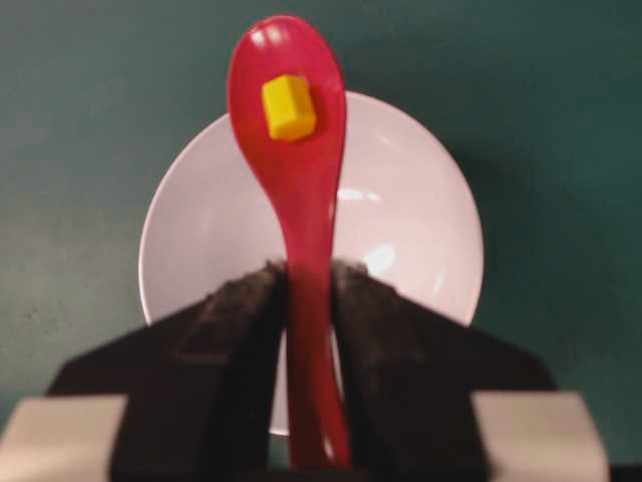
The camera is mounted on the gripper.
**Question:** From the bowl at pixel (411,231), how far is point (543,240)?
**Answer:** 6.8 cm

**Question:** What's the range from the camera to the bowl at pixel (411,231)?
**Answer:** 31.6 cm

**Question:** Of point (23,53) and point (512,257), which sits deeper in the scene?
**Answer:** Point (23,53)

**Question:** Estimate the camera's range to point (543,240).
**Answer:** 32.7 cm

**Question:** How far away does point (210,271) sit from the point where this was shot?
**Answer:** 32.1 cm

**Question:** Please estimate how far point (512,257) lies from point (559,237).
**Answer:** 2.5 cm

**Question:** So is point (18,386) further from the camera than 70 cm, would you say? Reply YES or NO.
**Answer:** NO

